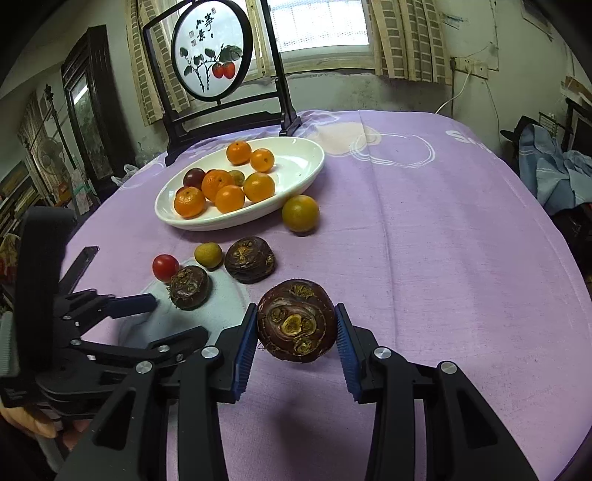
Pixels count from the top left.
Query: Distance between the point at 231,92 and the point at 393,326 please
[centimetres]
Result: 54.5 centimetres
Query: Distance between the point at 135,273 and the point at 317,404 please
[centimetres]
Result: 25.3 centimetres
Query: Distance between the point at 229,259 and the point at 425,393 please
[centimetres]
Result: 17.3 centimetres
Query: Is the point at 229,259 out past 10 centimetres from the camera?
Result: yes
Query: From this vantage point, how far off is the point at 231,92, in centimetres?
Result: 41.7 centimetres
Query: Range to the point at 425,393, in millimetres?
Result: 61 millimetres
